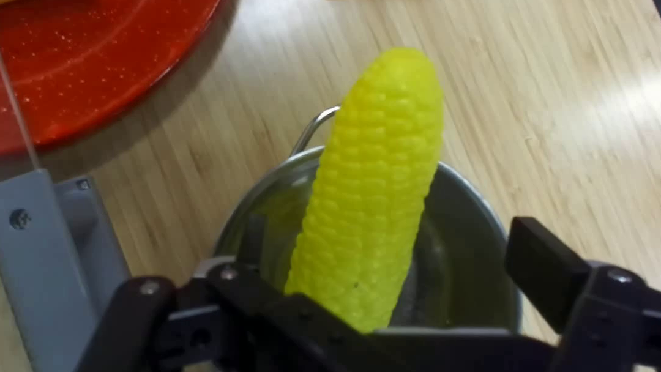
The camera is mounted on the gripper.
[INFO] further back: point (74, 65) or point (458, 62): Point (458, 62).
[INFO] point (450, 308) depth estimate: 8.2 inches.
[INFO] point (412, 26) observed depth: 9.1 inches.
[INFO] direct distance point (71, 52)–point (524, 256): 8.1 inches.
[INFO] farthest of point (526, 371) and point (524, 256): Point (524, 256).
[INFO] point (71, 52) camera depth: 7.7 inches.
